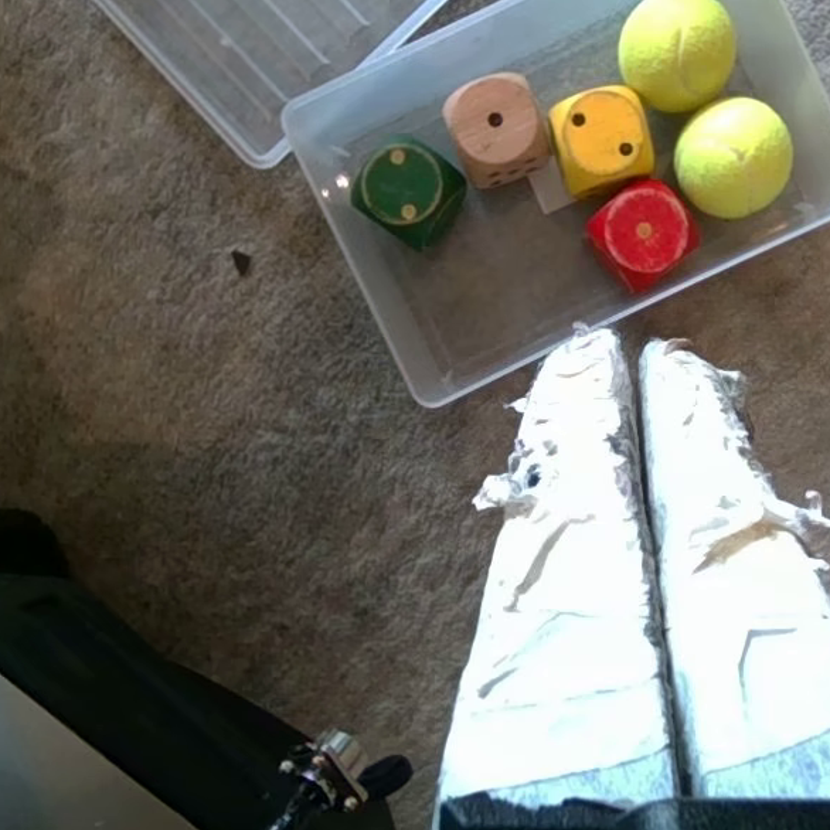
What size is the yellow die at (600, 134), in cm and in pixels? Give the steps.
Real size ≈ 5.3 cm
Edge pixels: (589, 91), (614, 184)
Size in the image = √((614 - 589)² + (184 - 91)²) = 96 px
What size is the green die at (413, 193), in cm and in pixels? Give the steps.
Real size ≈ 5.7 cm
Edge pixels: (367, 161), (452, 220)
Size in the image = √((452 - 367)² + (220 - 161)²) = 103 px
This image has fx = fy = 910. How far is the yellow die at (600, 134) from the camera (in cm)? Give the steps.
Distance = focal length · real size / size in the image = 910 · 5.3 / 96 = 50.2 cm
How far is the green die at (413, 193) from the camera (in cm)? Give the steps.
Distance = focal length · real size / size in the image = 910 · 5.7 / 103 = 50.4 cm
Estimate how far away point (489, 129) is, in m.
0.505
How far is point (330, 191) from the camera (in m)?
0.512
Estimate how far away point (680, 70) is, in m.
0.495
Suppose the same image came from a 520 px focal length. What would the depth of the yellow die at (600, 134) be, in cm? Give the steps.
Distance = focal length · real size / size in the image = 520 · 5.3 / 96 = 28.7 cm
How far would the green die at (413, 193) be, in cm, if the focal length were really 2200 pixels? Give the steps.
Distance = focal length · real size / size in the image = 2200 · 5.7 / 103 = 121.7 cm
